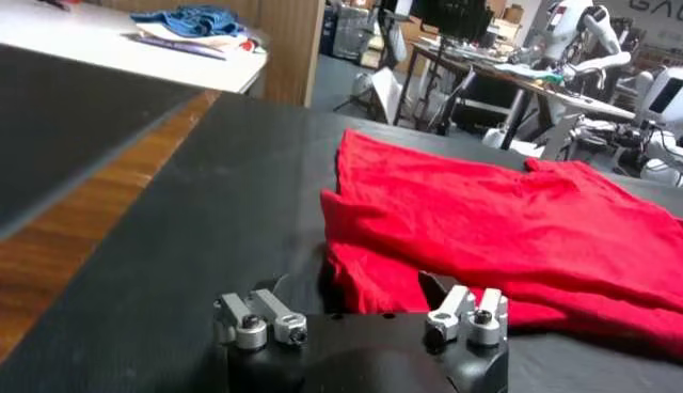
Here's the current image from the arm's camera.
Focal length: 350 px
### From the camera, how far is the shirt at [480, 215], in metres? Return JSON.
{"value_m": 0.377}

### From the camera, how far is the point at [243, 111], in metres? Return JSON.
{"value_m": 0.503}

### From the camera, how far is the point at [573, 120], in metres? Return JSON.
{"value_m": 1.618}

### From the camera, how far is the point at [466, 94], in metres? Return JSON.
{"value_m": 3.935}

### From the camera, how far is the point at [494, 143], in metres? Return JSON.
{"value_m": 2.908}

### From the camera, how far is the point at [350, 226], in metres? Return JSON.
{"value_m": 0.284}

